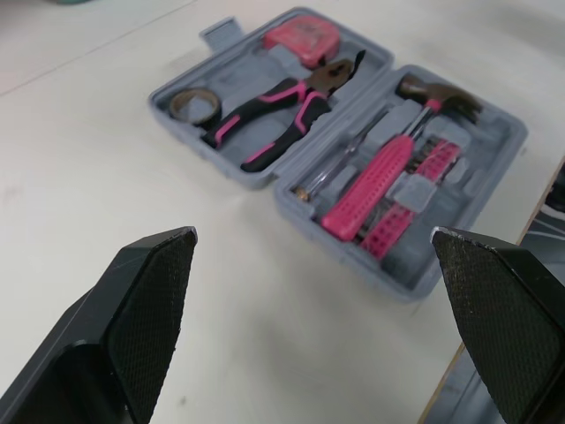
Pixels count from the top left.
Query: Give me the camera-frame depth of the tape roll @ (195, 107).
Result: 11.1 in
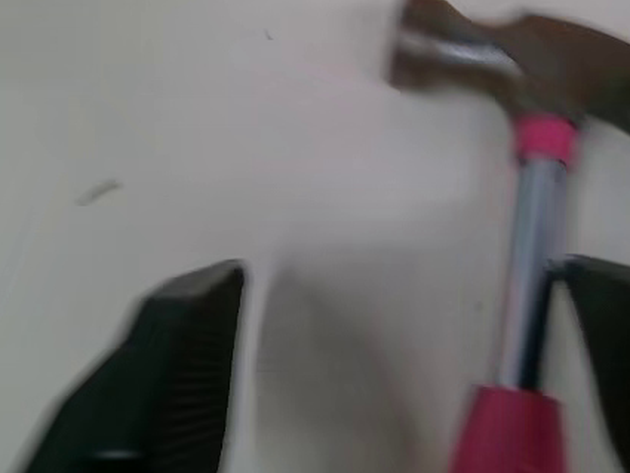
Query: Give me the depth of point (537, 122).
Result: 4.2 in
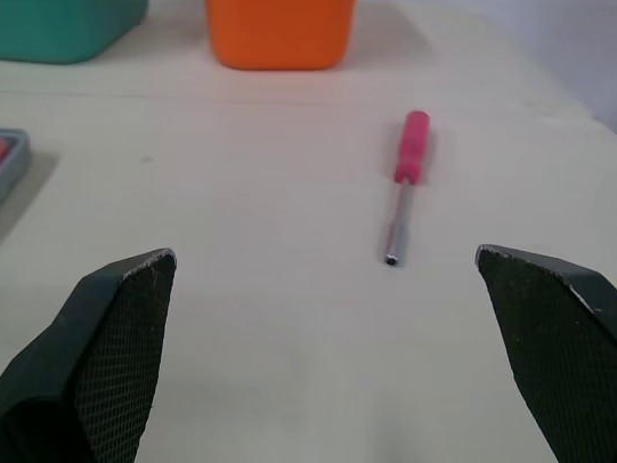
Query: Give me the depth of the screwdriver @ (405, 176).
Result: 12.3 in
